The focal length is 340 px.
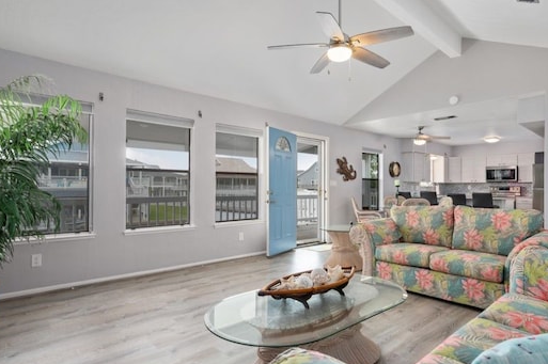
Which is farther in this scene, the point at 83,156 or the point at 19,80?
the point at 83,156

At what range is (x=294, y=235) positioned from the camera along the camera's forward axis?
592cm

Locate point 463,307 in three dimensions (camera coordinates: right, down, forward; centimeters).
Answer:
(176, 117, 301)

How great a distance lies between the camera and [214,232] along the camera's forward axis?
5073 mm

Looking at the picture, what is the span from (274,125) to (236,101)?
812mm

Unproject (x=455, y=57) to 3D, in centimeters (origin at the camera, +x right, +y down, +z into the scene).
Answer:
(279, -191, 509)

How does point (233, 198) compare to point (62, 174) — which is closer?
point (62, 174)

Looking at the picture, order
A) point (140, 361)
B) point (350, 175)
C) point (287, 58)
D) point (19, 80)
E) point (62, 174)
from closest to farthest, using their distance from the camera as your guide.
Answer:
point (140, 361) → point (19, 80) → point (62, 174) → point (287, 58) → point (350, 175)

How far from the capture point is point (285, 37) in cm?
429

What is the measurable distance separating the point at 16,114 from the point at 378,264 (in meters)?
3.70

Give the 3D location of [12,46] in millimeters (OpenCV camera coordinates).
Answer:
(-2574, -1336, 3578)

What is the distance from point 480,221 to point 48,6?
454 cm

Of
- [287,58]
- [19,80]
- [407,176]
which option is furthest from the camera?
[407,176]

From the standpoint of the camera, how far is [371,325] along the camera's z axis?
2.65m

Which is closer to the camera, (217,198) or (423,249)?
(423,249)

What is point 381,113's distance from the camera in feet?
20.2

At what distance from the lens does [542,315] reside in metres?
1.71

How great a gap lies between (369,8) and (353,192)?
3.97m

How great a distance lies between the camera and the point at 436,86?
17.6 feet

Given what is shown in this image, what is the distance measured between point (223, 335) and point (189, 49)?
346cm

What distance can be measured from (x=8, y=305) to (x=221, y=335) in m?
2.85

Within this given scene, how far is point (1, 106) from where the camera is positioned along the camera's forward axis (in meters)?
2.97

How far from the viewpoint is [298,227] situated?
811 centimetres
